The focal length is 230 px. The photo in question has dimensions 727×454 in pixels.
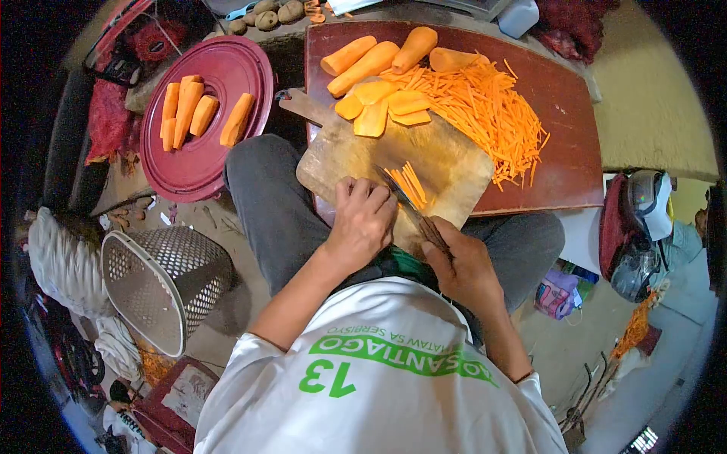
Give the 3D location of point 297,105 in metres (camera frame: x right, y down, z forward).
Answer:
(-0.128, -0.228, 0.335)

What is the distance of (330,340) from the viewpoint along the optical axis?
0.249m

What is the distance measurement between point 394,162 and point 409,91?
0.132m

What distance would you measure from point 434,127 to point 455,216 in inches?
6.34

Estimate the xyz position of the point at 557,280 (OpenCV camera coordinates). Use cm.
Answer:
(96.9, 22.3, 91.4)

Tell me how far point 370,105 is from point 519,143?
0.301 meters

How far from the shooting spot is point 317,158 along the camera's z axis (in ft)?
1.166

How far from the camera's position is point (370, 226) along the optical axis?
0.296 metres

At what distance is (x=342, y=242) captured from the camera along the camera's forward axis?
1.038 ft

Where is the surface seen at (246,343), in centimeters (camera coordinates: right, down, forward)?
(-18.7, 15.7, 28.3)

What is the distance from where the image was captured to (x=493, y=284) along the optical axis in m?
0.280

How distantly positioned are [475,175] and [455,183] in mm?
44

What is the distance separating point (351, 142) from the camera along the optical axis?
14.02 inches

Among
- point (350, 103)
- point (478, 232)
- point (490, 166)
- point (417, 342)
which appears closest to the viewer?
point (417, 342)

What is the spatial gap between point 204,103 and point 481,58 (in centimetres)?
61.2

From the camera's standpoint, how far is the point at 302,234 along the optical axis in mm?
350

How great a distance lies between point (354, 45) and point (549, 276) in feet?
4.340

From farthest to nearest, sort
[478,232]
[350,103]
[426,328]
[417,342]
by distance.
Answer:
[478,232] → [350,103] → [426,328] → [417,342]

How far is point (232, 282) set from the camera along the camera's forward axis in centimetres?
77.8

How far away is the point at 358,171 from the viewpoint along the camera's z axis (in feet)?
1.199

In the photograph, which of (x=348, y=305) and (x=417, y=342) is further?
(x=348, y=305)

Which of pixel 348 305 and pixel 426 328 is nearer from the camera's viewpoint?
pixel 426 328

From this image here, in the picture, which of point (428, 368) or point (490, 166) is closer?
point (428, 368)
